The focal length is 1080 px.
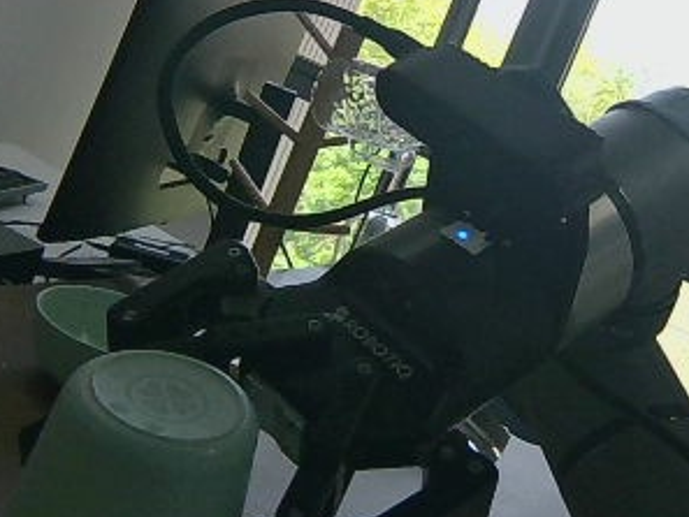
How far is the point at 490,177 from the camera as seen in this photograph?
1.160 ft

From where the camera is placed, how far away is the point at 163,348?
1.176 ft

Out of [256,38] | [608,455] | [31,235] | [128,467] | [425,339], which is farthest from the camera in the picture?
[31,235]

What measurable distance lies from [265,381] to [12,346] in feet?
2.018

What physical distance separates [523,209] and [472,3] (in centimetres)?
118.9

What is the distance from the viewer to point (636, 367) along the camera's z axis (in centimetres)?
48.7

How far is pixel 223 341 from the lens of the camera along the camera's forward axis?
0.363 m

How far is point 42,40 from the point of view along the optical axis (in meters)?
2.624

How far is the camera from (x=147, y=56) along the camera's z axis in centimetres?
108.8

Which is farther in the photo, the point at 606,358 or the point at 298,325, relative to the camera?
the point at 606,358

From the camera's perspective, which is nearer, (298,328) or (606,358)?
(298,328)

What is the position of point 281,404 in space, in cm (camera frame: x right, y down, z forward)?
(-1.9, 4.6, 35.4)

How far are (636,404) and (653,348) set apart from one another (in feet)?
0.106

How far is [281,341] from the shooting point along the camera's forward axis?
36.6 cm

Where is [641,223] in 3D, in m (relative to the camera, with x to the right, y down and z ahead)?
(0.122, -0.014, 0.436)

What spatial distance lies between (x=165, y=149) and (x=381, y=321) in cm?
88.7

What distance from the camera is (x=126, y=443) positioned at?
0.298 metres

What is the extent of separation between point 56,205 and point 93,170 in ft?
0.163

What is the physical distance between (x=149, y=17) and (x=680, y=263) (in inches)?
28.04

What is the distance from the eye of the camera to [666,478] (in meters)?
0.466

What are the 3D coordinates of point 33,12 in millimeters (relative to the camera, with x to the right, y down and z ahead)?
(-718, -573, 2561)

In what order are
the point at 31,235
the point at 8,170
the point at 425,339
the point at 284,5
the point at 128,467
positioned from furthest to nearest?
the point at 8,170, the point at 31,235, the point at 284,5, the point at 425,339, the point at 128,467
